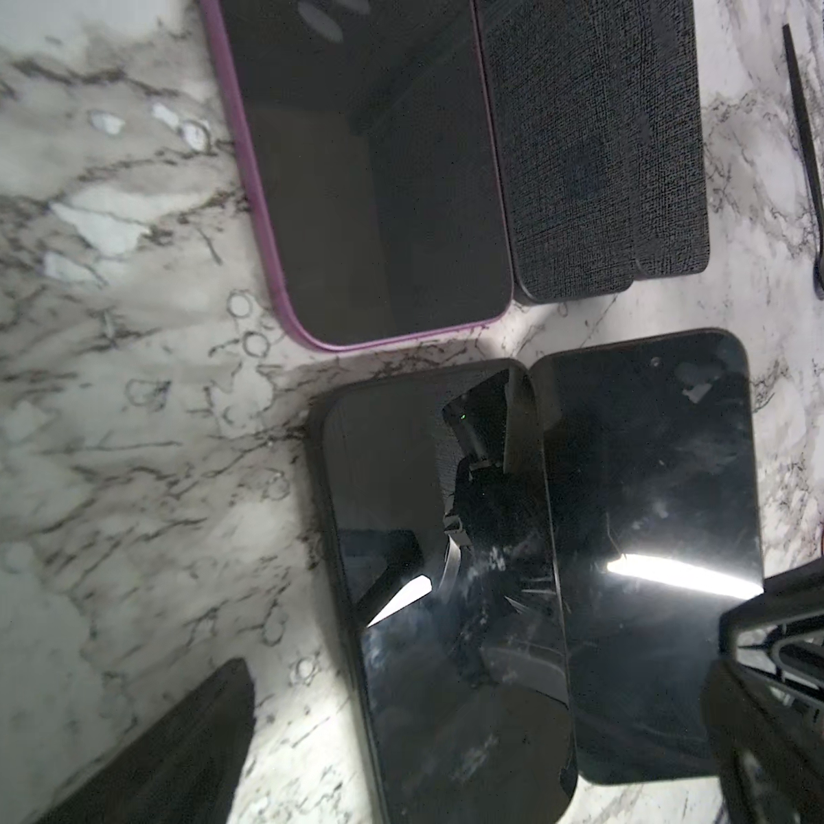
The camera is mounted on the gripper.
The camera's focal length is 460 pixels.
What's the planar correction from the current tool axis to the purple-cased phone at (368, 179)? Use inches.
1.0 in to the left / 3.4 in up
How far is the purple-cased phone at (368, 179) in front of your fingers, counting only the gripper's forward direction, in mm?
62 mm
